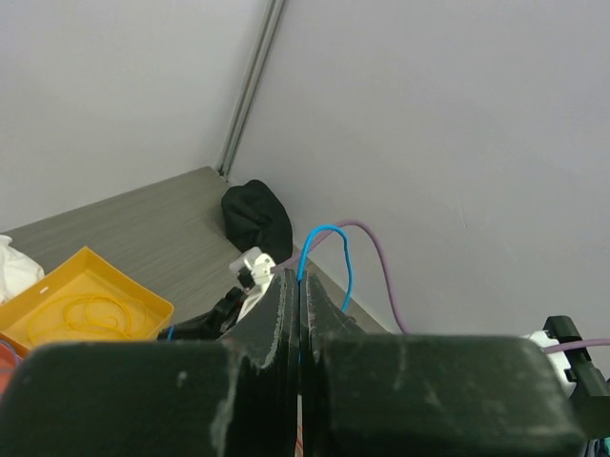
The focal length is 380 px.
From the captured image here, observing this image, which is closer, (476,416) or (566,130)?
(476,416)

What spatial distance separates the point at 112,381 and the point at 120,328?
2.330 feet

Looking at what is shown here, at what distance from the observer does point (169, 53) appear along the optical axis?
2.276 feet

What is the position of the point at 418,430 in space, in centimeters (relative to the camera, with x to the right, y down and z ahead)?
(0.9, 1.6, 2.9)

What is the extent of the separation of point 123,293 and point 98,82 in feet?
1.227

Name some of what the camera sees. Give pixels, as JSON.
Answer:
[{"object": "blue cable", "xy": [324, 228]}]

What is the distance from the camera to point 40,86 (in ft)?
1.842

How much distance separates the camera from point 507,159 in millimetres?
658

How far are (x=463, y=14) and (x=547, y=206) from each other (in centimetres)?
35.6

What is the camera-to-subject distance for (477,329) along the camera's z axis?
81.7cm

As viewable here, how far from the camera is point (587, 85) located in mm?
558

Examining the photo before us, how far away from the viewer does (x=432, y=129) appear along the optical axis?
71.3 centimetres

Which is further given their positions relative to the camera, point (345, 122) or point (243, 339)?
point (345, 122)

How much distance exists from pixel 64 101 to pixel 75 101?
1.9 centimetres

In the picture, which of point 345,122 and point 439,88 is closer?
point 439,88

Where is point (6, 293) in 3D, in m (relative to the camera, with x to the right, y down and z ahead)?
(-0.467, 0.099, 0.576)

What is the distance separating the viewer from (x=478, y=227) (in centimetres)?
73.1

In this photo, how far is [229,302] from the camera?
431mm
